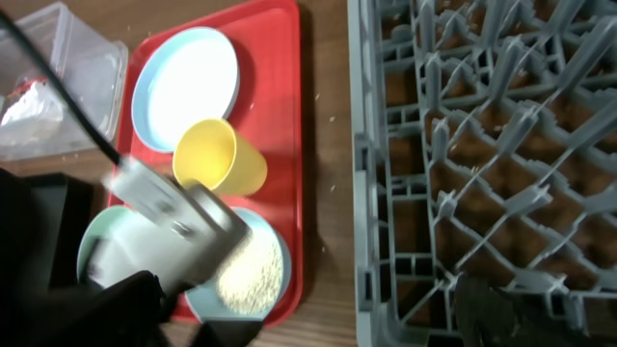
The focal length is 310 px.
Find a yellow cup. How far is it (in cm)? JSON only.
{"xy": [217, 159], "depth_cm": 34.8}
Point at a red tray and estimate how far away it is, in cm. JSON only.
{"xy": [260, 23], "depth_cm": 42.6}
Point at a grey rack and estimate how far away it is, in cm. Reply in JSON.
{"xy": [504, 62], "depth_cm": 22.7}
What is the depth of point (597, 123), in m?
0.214
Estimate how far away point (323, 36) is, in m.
0.384
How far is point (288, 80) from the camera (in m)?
0.386
